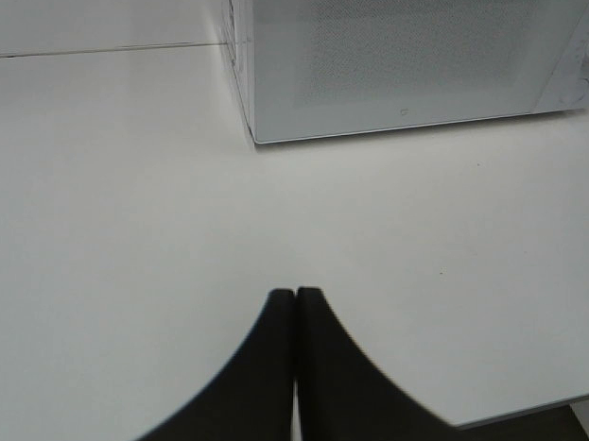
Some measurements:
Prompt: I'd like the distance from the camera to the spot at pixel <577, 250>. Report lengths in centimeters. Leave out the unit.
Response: 45.0

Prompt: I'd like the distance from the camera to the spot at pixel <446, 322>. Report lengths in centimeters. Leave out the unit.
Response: 39.4

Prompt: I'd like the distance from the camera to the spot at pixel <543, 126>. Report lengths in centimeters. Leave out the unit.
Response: 57.2

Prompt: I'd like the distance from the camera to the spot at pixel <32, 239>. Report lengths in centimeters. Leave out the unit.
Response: 43.3

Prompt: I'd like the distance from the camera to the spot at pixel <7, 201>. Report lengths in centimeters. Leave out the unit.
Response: 46.2

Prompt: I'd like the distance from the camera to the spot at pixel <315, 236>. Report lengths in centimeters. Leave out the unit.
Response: 44.8

